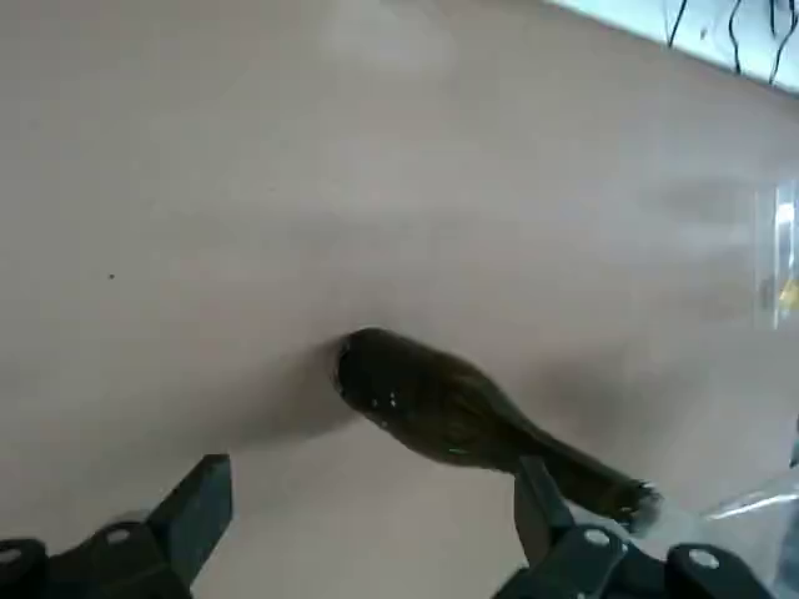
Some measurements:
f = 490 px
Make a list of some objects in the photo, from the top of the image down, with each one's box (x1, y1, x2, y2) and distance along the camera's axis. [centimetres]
1. clear plastic container: [755, 180, 799, 328]; 99.2 cm
2. dark glass bottle: [335, 328, 662, 532]; 36.1 cm

